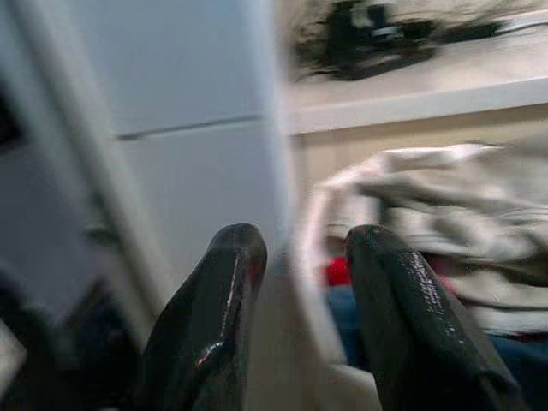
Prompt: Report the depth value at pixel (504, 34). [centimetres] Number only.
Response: 82.6

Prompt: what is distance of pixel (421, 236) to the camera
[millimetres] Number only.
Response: 326

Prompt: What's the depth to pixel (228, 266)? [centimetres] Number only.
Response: 7.2

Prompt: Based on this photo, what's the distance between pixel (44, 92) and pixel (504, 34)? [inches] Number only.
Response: 38.4

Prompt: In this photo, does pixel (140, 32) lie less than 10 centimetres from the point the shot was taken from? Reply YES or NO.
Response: NO

